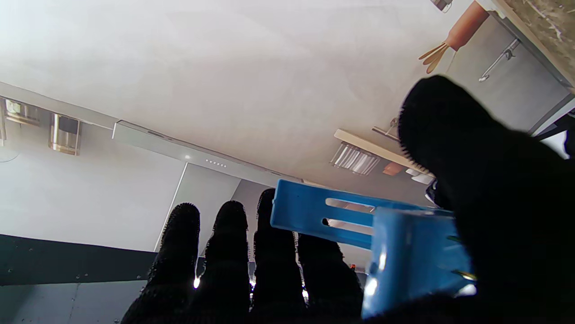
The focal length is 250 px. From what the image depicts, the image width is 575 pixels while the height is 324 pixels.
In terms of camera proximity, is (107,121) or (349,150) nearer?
(107,121)

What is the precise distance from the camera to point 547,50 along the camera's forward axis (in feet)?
1.94

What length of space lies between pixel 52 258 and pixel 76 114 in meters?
2.19

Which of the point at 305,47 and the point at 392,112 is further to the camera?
the point at 392,112

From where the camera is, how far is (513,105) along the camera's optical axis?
82.8cm

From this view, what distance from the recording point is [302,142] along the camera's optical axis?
2.439 feet

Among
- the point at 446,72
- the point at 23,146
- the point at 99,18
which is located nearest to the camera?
the point at 99,18

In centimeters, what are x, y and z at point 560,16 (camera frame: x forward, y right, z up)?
(42.7, 50.7, 25.9)

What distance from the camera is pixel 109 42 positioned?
0.51 metres

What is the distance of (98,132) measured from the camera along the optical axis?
23.62 inches

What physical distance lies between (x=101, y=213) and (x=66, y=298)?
1649 millimetres

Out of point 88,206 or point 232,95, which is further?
point 88,206

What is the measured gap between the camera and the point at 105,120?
58.5 cm

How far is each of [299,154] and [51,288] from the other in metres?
2.22

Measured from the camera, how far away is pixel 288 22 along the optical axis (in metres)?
0.55

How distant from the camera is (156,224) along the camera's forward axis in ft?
2.68

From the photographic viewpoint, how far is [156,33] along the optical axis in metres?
0.52

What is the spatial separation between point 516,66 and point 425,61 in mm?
328

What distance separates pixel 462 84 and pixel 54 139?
3.688ft

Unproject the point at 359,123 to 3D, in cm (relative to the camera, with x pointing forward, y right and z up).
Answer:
(74.5, 24.4, 11.3)

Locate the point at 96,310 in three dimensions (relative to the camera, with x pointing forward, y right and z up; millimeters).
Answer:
(1794, -1351, -1106)

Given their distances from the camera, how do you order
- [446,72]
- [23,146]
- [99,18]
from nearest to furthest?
[99,18]
[23,146]
[446,72]

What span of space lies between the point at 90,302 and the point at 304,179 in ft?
6.73
